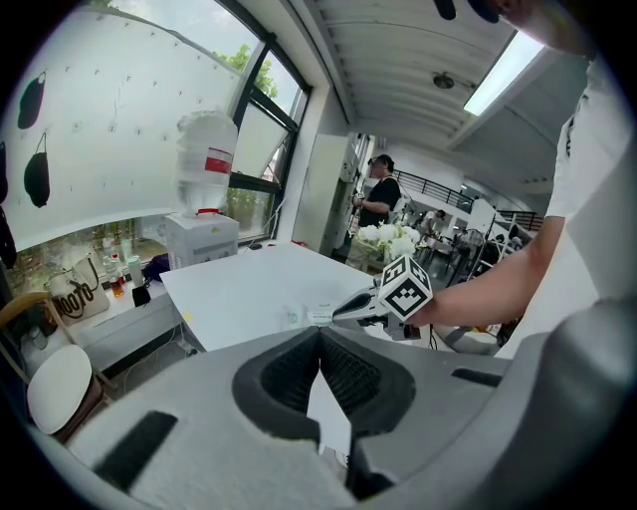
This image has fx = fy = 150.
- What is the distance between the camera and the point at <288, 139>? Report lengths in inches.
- 65.1 inches
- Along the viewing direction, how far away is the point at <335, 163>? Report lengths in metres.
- 1.598 metres
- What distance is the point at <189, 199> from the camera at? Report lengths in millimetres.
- 530 millimetres
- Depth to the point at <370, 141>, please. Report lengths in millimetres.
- 3912 millimetres
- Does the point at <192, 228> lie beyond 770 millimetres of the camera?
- No
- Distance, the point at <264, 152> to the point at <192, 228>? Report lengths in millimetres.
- 1472 millimetres
